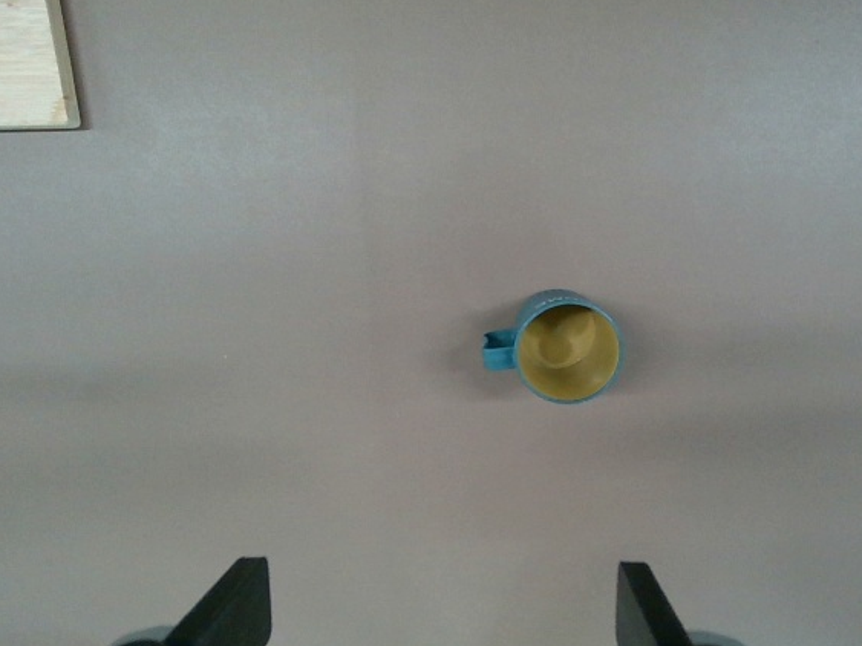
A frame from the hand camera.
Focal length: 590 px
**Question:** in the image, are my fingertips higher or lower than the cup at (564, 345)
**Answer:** The fingertips are lower in the image.

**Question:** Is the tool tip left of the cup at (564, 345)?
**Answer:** Yep.

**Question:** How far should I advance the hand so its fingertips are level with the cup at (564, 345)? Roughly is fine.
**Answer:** 39 cm from the fingertips.

